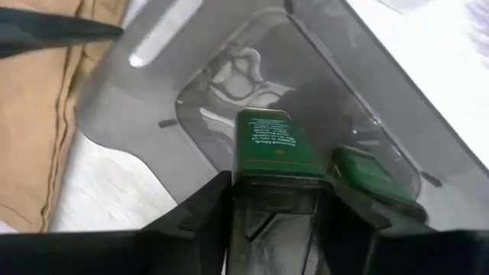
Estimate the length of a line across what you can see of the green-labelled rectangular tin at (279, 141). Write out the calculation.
Real size: about 3.1 cm
Edges: (234, 144), (307, 140)
Size in pixels = sqrt((307 - 234)^2 + (144 - 140)^2) = 73 px
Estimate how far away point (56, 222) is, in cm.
27.0
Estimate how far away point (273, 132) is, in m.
0.111
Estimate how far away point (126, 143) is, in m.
0.229
